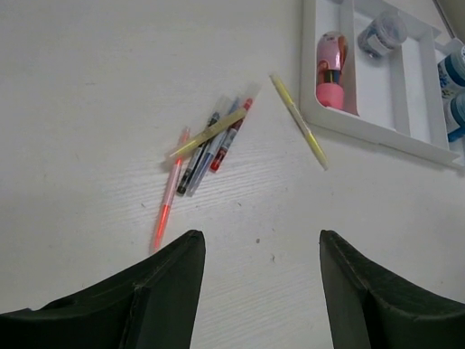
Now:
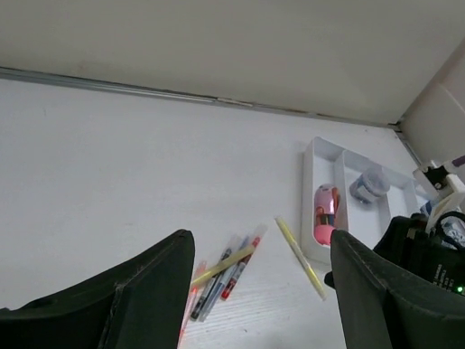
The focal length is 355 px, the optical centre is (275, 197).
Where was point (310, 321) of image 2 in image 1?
[310, 192]
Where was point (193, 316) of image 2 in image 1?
[180, 191]
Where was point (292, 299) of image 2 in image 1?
[290, 169]
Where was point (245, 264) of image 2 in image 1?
[236, 130]
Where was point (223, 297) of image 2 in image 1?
[212, 168]
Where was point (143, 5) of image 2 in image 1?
out of view
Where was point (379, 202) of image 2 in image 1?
[391, 57]
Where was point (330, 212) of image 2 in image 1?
[336, 67]
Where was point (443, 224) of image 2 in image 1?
moved
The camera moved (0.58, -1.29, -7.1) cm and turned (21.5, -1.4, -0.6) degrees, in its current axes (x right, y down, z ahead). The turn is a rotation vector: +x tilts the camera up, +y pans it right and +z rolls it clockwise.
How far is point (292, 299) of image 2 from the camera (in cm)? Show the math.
In image 1: (290, 169)
Lens distortion: small
Without the rotation = (290, 169) rotated by (-21.5, 1.4, 0.6) degrees = (299, 306)
Parallax in x = 299 − 292 = 7 px, too small to triangulate
Depth by eye ≈ 50.6 cm
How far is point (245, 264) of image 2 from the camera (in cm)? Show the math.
In image 1: (236, 130)
Lens distortion: small
Without the rotation = (236, 130) rotated by (-21.5, 1.4, 0.6) degrees = (245, 264)
Parallax in x = 245 − 245 = 0 px, too small to triangulate
Depth by eye ≈ 50.4 cm
